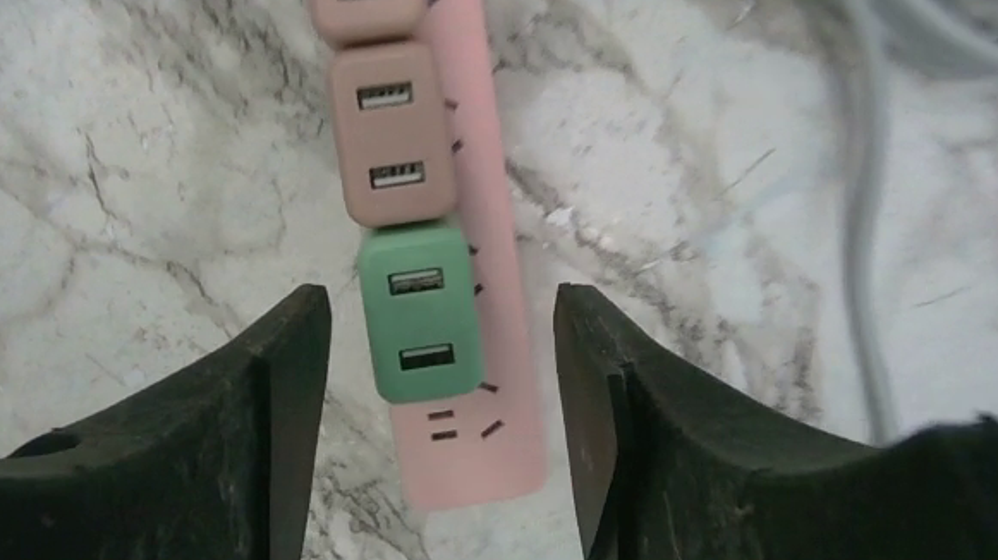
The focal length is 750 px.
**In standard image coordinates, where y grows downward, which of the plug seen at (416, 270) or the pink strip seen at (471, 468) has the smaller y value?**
the plug

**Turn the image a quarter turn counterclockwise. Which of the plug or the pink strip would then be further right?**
the pink strip

